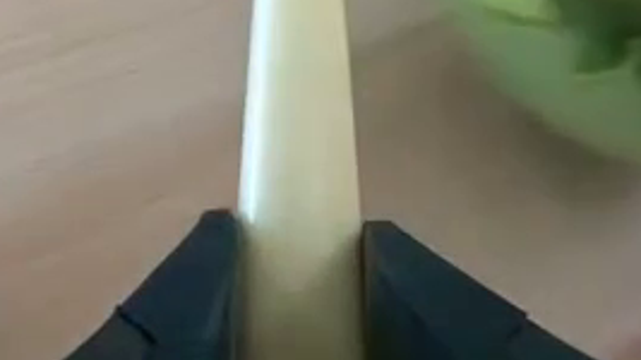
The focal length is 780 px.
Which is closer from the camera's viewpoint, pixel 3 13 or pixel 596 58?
pixel 596 58

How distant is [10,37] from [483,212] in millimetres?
141

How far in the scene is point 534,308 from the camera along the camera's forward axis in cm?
22.3

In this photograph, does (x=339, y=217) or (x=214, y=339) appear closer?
(x=214, y=339)

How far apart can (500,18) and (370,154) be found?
2.68 inches

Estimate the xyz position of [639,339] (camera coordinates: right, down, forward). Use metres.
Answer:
(0.155, 0.077, 0.410)

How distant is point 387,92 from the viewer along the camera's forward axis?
23.4cm

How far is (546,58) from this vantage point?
17.2cm

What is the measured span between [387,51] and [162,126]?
76 mm

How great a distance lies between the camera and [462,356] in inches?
2.77

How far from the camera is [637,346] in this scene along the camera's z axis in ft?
1.34

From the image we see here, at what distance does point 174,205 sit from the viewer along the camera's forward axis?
19.8 cm

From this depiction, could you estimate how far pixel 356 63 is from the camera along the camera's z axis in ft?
0.77

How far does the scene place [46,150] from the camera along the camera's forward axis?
192mm

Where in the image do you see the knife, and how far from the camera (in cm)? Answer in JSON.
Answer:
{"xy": [296, 159], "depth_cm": 10.6}

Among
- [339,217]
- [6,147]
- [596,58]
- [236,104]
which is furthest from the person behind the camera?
[236,104]

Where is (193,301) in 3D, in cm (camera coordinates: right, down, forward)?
(-1.3, 1.2, 7.9)

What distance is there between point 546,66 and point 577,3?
0.062 ft
